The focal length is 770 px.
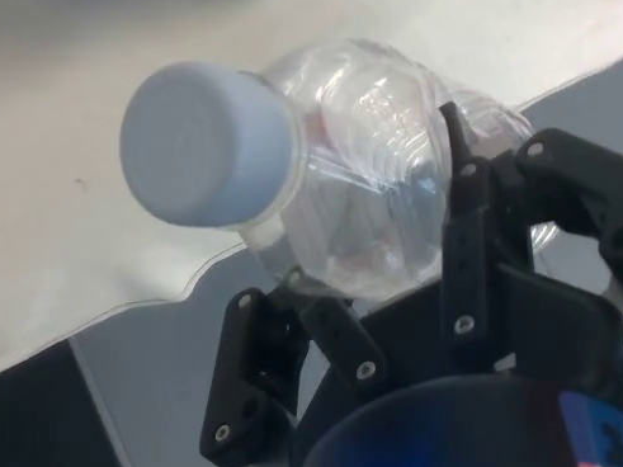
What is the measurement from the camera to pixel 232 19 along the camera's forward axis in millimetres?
272

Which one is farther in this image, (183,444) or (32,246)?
(183,444)

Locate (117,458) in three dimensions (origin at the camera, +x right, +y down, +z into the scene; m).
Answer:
(-0.350, 0.406, 1.380)

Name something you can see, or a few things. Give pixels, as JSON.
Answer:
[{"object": "ribbed bottle", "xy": [364, 202]}, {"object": "pale cap", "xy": [206, 145]}]

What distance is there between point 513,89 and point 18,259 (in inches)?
14.39

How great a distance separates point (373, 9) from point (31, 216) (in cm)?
18.8

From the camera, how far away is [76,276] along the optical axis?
1.724 ft

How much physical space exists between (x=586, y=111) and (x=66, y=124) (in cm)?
94.2

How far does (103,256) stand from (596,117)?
812mm

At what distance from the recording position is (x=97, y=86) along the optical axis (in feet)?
0.90

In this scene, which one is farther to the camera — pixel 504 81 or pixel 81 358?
pixel 81 358

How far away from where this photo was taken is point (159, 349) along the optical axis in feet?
4.66

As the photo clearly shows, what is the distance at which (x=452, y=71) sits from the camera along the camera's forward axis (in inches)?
18.06

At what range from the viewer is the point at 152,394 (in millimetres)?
1415

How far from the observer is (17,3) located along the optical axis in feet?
0.68

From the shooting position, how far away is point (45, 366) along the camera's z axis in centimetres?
131.8

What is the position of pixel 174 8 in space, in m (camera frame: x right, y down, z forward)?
(-0.043, -0.070, 0.247)

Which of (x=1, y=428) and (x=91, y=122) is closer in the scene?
(x=91, y=122)
